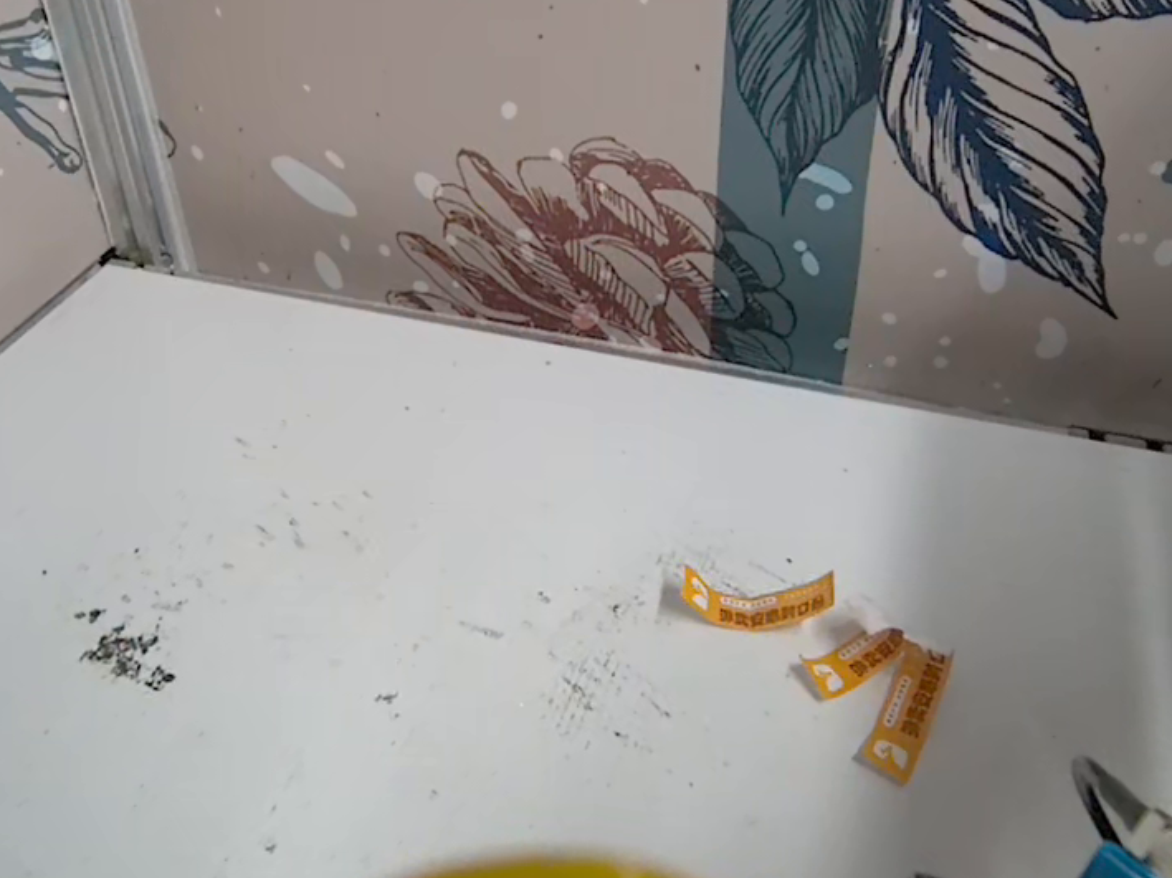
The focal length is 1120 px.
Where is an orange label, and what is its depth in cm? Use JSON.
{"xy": [744, 614], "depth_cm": 50.9}
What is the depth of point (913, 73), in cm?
57.6
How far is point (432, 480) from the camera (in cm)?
59.3
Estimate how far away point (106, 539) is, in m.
0.57
